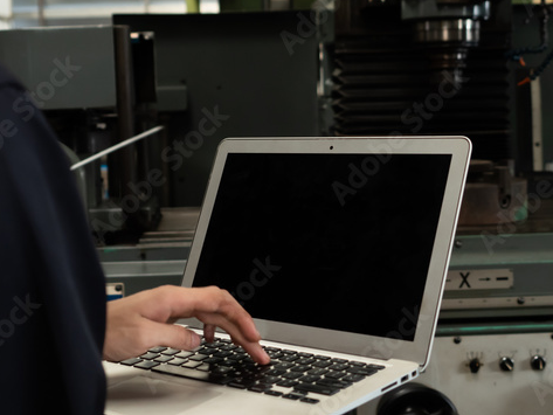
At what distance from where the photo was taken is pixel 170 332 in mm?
743

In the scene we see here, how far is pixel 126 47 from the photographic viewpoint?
128 centimetres

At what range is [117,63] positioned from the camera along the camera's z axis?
1276 mm

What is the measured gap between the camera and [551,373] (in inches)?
42.9

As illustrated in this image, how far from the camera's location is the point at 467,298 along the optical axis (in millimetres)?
1132

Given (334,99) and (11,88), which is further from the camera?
(334,99)

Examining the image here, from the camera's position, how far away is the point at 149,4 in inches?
248

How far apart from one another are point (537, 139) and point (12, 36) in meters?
1.79

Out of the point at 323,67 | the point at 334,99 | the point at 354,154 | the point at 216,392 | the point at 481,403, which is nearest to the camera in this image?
the point at 216,392

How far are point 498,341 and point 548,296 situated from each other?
0.11 metres

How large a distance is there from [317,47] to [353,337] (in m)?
1.69

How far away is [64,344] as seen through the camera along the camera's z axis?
0.43 m

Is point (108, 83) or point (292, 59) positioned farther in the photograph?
point (292, 59)

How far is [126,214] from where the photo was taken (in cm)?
135

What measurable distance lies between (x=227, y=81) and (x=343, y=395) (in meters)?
1.84

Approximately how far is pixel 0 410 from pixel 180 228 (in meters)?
1.01

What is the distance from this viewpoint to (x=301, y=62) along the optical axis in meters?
2.45

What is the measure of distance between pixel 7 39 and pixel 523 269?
824 millimetres

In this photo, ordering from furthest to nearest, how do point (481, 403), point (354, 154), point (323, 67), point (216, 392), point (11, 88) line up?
point (323, 67) → point (481, 403) → point (354, 154) → point (216, 392) → point (11, 88)

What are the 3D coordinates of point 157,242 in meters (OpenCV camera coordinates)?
(-0.18, 0.05, 1.27)

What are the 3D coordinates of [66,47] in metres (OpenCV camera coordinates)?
(-0.31, -0.24, 1.22)

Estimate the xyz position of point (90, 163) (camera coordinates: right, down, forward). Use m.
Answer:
(-0.29, -0.07, 1.30)

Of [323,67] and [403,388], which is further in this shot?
[323,67]
